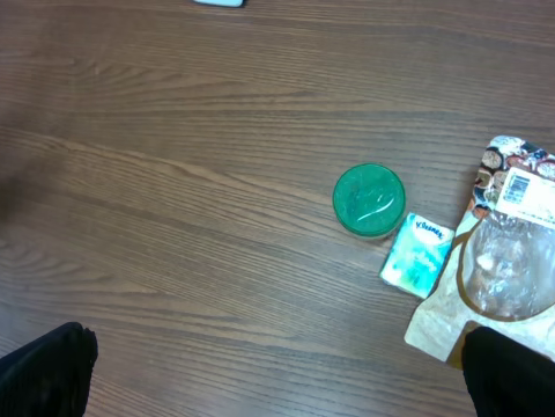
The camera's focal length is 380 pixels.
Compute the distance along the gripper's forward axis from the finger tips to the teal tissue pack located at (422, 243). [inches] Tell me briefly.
Estimated 10.0 inches.

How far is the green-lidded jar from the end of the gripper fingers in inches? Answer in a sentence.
I estimate 10.3 inches.

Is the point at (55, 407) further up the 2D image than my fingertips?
No.

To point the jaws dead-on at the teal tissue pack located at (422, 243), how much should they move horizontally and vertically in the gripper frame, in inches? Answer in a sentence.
You'd move 5.3 inches to the right and 4.6 inches down.

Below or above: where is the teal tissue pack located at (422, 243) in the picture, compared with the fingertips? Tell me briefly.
The teal tissue pack located at (422, 243) appears above the fingertips in the picture.

